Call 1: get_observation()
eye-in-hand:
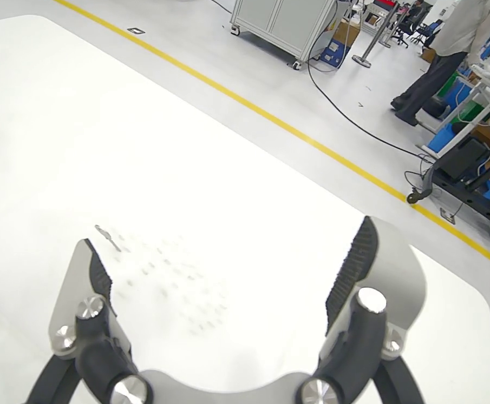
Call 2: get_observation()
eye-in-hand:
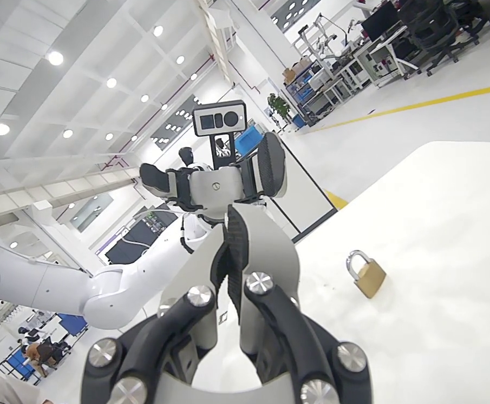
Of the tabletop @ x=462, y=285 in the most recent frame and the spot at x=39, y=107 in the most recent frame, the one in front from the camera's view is the tabletop @ x=462, y=285 in the most recent frame.
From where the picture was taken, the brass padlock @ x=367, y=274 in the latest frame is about 0.36 m away.
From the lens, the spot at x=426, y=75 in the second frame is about 3.82 m away.
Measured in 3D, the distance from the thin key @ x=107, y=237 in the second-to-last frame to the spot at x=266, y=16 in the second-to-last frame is 3.24 m.
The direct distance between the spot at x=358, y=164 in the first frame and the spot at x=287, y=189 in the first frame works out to 1.79 m.
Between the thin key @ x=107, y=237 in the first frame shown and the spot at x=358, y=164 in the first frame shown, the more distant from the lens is the spot at x=358, y=164 in the first frame shown.
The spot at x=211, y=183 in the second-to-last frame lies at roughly 0.36 m from the camera.
